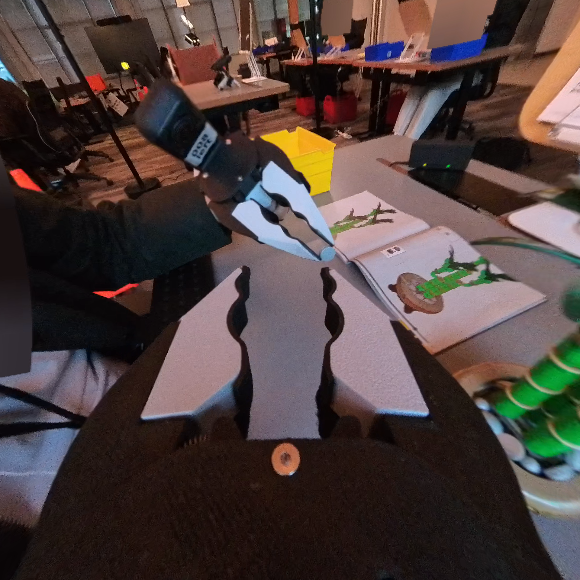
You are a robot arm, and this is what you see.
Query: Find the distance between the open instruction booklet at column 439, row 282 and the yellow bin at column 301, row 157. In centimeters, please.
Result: 36.3 centimeters
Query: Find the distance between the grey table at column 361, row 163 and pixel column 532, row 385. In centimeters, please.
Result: 68.1 centimeters
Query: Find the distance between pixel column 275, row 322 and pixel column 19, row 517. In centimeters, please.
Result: 27.9 centimeters
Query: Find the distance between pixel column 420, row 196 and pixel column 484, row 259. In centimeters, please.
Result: 22.1 centimeters
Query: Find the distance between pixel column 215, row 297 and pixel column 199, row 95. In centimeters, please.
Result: 207.2 centimeters
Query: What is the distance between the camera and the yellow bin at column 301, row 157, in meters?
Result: 0.506 meters
